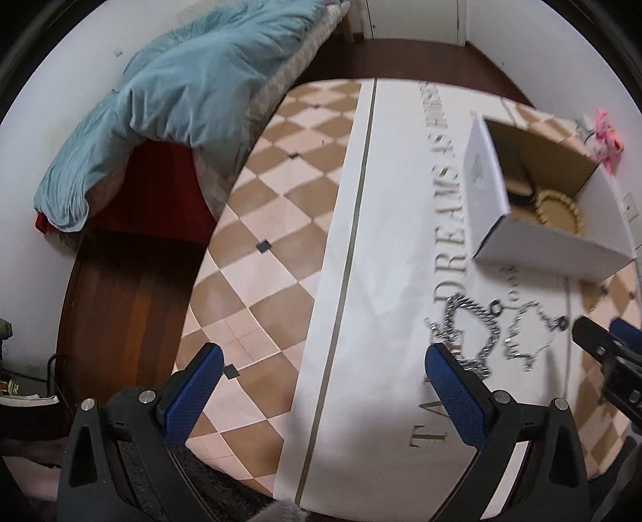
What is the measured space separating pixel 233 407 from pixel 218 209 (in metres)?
0.350

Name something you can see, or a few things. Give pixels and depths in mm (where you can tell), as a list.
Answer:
- blue blanket (173,92): 234 mm
- open white cardboard box (486,189): 152 mm
- gold beaded bracelet (558,211)

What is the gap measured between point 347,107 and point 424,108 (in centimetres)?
11.2

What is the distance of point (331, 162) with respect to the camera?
256 mm

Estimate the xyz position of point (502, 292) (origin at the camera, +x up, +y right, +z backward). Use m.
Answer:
(-0.017, 0.153, -0.170)

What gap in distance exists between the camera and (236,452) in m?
0.164

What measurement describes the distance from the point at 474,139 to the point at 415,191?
83 mm

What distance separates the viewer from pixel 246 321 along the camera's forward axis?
20.8 centimetres

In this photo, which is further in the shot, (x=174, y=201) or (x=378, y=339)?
(x=174, y=201)

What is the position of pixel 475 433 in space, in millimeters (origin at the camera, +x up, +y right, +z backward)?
(-54, 51, -58)

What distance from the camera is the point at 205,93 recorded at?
0.252 m

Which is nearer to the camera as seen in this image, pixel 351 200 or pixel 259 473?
pixel 259 473

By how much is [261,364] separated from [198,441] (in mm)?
110

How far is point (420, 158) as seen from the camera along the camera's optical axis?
0.775ft

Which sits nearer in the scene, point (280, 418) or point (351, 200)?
point (280, 418)

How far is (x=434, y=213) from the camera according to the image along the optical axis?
20.9 centimetres

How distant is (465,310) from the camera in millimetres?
173

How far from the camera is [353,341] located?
184 millimetres
